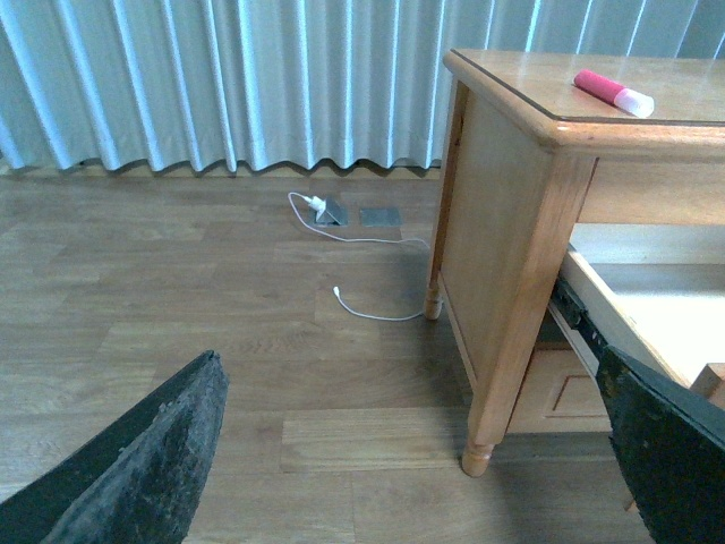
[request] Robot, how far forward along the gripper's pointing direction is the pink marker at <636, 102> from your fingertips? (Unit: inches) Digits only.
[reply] 12.1
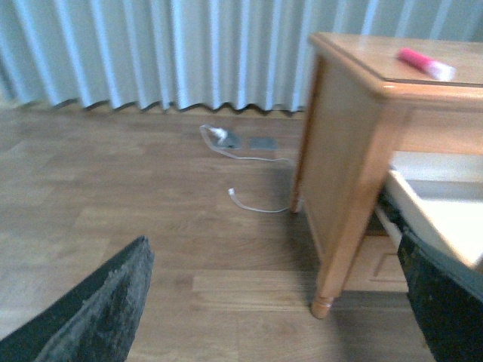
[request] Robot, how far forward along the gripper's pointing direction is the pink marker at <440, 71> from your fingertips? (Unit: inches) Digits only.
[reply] 11.7
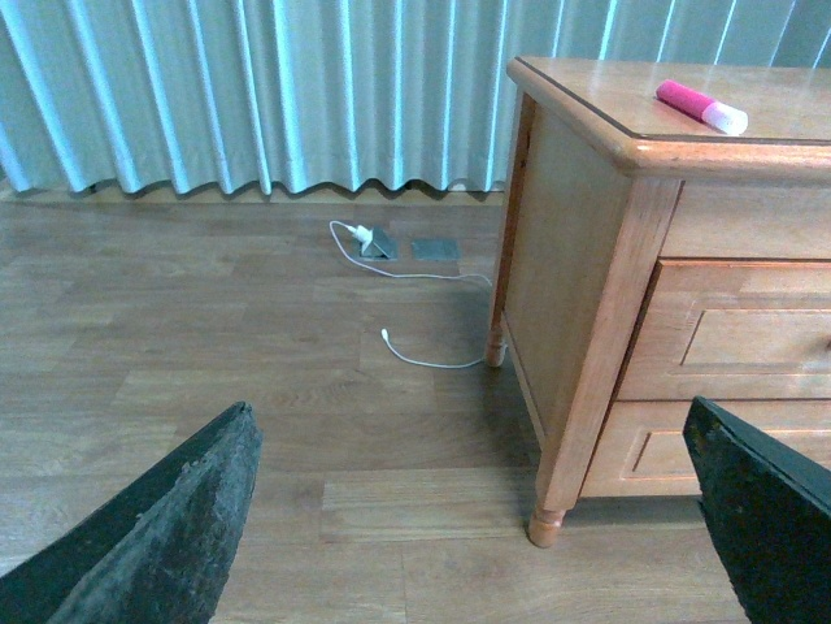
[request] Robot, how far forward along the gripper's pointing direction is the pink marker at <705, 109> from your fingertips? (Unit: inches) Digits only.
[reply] 13.1
